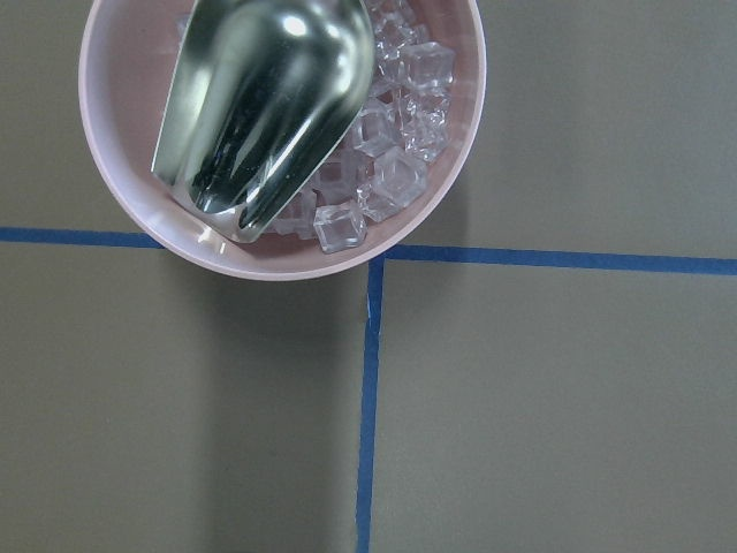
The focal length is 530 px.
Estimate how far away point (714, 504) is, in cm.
33.8
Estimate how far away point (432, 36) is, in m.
0.296
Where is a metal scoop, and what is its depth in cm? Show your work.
Pixel: (259, 104)
Edges: (171, 88), (345, 132)
Apparent size = √((345 − 171)² + (132 − 88)²) = 179 px
Physical size ≈ 9.3 cm
Distance from the camera = focal length × physical size / apparent size = 530 × 9.3 / 179 = 27.5 cm
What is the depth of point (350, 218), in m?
0.303
